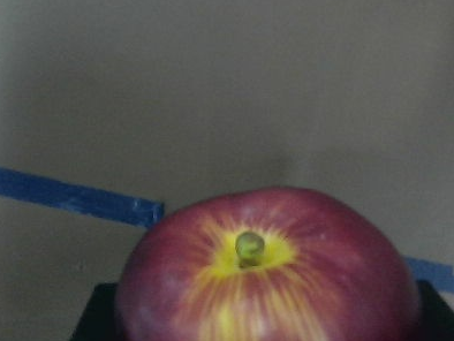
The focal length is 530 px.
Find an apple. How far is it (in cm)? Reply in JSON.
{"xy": [270, 285], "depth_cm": 11.1}
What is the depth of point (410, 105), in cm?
17.2
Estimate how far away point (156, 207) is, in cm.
17.9
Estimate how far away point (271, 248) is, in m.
0.119
